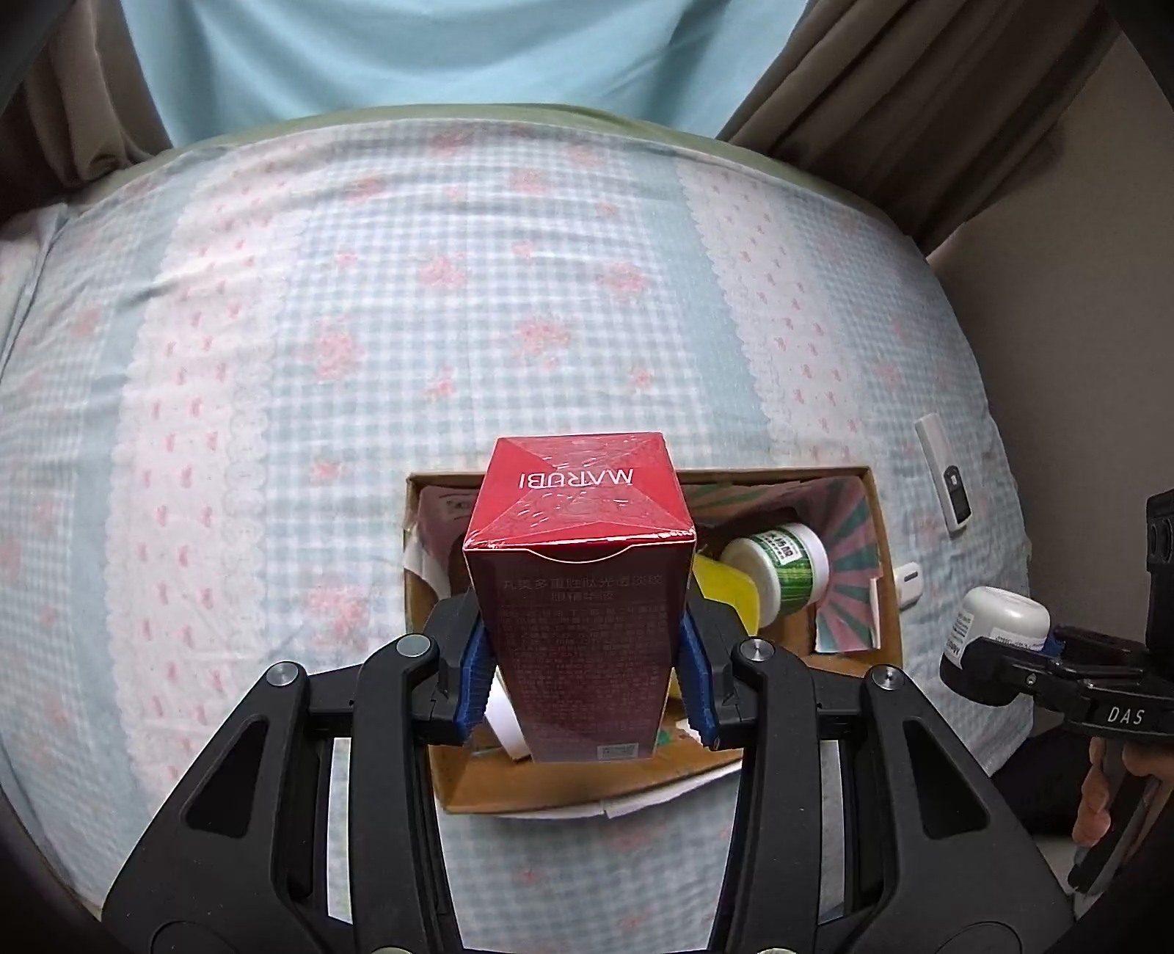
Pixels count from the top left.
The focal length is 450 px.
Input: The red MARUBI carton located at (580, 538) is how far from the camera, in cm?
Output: 8.0 cm.
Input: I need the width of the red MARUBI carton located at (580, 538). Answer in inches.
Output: 1.6 in.
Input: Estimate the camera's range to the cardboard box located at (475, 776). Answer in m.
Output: 0.195 m.
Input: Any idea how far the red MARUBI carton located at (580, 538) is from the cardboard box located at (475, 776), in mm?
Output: 210 mm.
